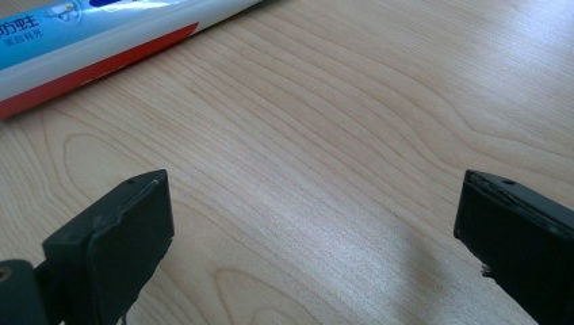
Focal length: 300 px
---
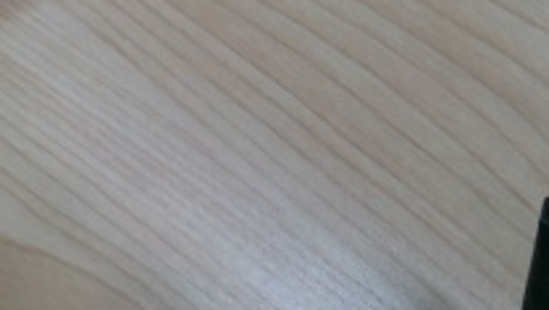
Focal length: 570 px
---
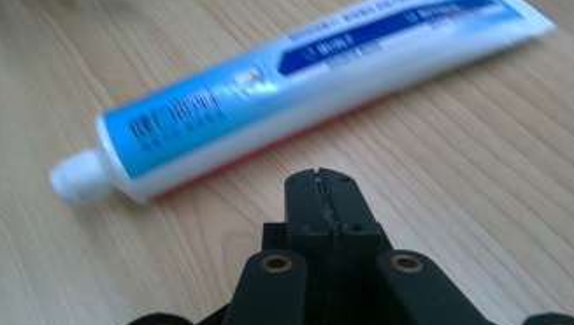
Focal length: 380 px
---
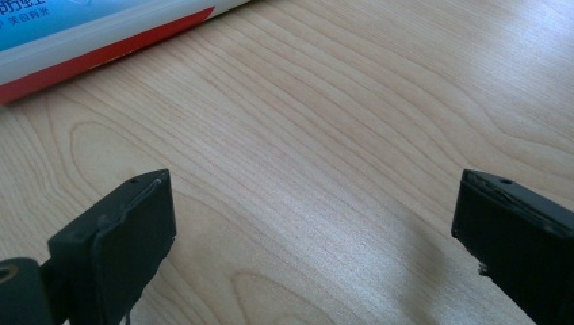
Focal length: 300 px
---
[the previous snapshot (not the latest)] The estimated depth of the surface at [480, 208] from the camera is 144 millimeters.
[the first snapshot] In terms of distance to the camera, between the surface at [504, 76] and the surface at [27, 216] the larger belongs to the surface at [504, 76].
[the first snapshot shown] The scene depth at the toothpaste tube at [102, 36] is 142 millimeters.
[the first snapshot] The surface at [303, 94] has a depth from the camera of 151 millimeters.
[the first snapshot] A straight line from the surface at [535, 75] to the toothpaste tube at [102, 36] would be 221 millimeters long.
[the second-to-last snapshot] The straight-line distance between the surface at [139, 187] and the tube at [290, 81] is 66 millimeters.
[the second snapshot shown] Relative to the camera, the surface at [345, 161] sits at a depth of 134 millimeters.
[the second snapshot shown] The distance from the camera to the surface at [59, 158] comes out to 127 millimeters.
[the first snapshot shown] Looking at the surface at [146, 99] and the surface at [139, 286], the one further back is the surface at [146, 99].
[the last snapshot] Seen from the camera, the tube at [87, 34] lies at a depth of 130 millimeters.
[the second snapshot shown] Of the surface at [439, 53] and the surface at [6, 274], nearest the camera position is the surface at [6, 274].
